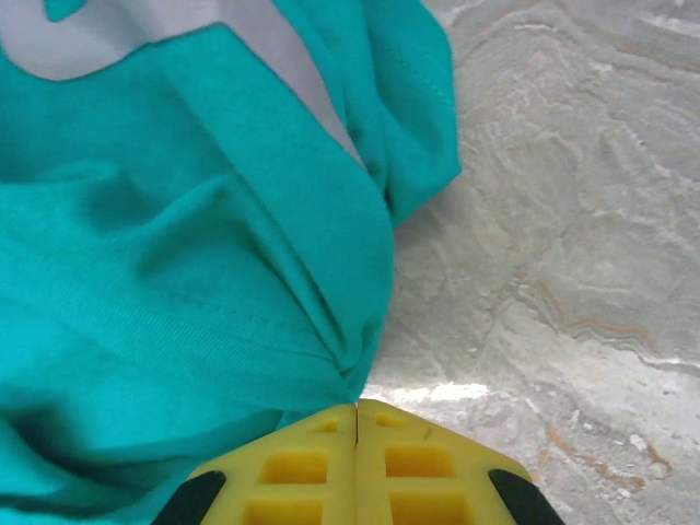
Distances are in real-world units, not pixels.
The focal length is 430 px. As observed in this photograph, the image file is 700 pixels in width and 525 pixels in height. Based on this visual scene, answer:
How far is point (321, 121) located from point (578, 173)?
0.254 ft

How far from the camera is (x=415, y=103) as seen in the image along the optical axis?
0.117 meters

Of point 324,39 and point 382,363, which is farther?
point 382,363

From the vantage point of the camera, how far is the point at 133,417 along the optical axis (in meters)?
0.110

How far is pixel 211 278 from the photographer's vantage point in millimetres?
101

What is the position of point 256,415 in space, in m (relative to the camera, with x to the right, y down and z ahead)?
(-0.025, 0.040, 0.111)

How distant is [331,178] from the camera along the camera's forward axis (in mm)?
102

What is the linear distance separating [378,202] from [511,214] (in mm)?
46

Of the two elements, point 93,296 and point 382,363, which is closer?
point 93,296

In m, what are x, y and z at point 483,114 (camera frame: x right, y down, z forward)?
(0.039, -0.044, 0.125)

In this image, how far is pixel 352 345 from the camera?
108mm

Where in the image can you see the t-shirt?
(186,273)

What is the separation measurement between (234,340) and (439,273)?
0.213ft

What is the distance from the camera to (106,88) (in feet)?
0.379

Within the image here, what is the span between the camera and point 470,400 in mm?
135

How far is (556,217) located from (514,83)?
4.1 cm

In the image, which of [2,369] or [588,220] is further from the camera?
[588,220]

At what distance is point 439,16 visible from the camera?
12.3 centimetres
